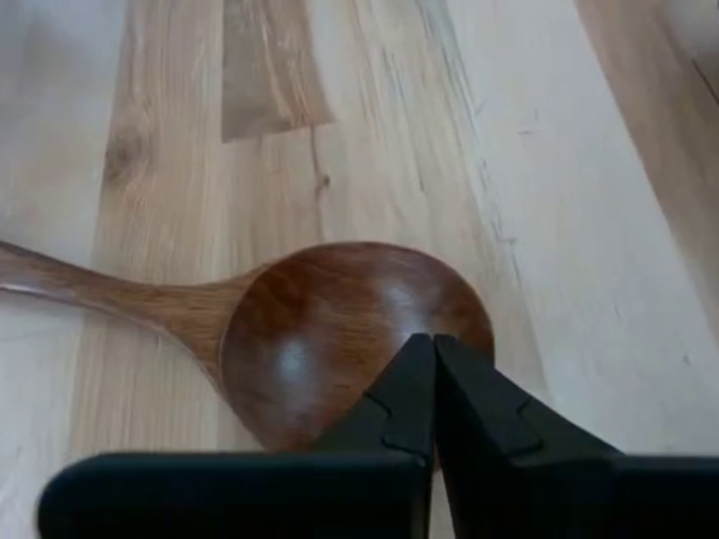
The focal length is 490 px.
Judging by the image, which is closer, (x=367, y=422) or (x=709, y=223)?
(x=367, y=422)

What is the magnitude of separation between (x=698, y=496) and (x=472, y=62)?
162 mm

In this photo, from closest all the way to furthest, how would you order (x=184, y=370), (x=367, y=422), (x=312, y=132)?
(x=367, y=422), (x=184, y=370), (x=312, y=132)

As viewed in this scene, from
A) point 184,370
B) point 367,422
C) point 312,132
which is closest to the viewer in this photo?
point 367,422

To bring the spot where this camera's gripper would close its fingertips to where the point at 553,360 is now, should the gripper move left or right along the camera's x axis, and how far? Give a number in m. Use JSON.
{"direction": "right", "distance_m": 0.034}

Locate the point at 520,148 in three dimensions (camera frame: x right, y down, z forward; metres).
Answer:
(0.051, -0.038, 0.151)

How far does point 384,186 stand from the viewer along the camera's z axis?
0.154 meters

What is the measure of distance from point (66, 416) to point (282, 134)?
4.31 inches

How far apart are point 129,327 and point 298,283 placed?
6.1 cm

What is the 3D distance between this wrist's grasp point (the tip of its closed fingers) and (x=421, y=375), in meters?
0.029

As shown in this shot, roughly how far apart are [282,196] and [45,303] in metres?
0.083

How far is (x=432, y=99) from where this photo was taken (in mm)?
165

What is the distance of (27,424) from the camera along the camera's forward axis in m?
0.144

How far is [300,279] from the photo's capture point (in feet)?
0.412

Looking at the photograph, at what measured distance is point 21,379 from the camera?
5.92 inches

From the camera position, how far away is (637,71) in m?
0.154

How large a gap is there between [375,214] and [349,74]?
0.060 meters

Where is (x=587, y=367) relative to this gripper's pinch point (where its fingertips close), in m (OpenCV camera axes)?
(0.042, 0.006, 0.013)

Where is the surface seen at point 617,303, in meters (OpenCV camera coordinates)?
(0.069, 0.009, 0.126)

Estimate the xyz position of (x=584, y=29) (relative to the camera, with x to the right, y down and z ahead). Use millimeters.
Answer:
(79, -84, 165)

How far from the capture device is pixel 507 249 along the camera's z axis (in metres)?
0.138

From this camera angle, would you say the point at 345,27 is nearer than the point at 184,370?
No

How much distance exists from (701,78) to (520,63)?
57 millimetres

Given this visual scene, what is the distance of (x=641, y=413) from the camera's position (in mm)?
114

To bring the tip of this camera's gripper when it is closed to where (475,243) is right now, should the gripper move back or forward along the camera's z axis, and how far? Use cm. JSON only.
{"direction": "forward", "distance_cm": 3.2}

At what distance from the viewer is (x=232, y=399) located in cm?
11.9

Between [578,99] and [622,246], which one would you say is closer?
[622,246]
